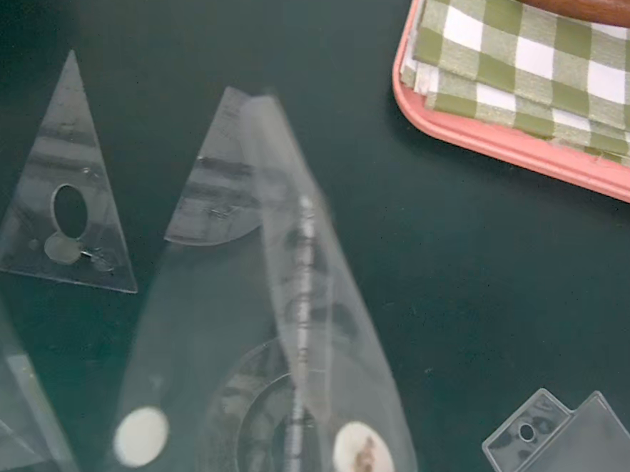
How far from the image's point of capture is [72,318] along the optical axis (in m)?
0.24

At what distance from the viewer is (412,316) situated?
24.6 centimetres

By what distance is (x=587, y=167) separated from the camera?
0.27 meters

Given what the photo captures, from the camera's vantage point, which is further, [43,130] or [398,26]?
[398,26]

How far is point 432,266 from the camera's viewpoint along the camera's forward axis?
256mm

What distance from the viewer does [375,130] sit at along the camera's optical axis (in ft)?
0.93

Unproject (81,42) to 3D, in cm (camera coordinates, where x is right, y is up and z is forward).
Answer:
(-12.9, 10.1, 29.3)

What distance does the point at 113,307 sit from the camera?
0.24 m

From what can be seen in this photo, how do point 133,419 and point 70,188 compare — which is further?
point 70,188

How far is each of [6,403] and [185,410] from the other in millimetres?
76

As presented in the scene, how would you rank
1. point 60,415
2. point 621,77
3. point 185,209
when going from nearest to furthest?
point 60,415
point 185,209
point 621,77

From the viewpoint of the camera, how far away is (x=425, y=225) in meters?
0.26

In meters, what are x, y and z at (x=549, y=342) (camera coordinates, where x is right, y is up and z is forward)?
(0.127, -0.054, 0.243)

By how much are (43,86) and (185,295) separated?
0.14m

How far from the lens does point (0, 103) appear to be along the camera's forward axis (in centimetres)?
27.7

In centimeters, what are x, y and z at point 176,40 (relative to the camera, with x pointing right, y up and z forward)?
(-7.8, 10.5, 29.6)

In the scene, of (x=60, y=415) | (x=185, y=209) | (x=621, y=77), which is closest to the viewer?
(x=60, y=415)

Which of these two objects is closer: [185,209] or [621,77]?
[185,209]

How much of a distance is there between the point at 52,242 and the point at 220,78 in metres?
0.12

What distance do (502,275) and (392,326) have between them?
0.07 meters

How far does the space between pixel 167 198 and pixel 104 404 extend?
0.10 metres

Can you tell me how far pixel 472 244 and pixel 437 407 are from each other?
0.09 metres

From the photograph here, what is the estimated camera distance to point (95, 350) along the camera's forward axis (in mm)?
234
